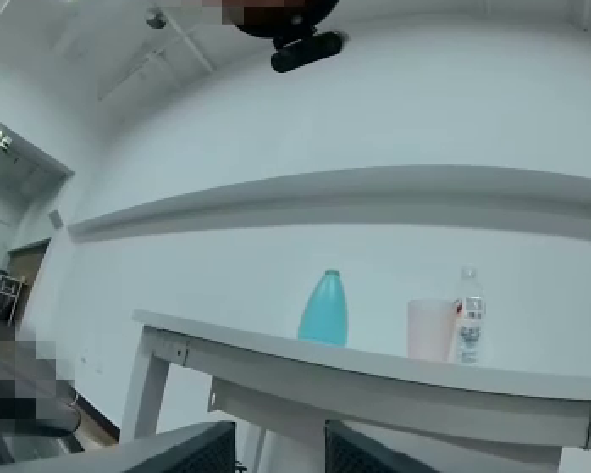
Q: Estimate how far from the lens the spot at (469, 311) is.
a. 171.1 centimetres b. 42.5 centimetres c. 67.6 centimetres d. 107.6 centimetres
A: b
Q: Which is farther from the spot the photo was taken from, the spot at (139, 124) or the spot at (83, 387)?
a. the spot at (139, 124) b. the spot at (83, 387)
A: a
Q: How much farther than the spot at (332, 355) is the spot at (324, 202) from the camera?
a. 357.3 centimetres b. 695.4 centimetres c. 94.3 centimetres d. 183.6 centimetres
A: c
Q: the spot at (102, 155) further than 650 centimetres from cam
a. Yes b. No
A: b
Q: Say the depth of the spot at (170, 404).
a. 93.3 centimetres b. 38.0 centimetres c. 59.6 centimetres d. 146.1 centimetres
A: a
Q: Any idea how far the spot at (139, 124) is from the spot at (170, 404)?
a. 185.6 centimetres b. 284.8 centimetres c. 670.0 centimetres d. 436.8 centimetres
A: b
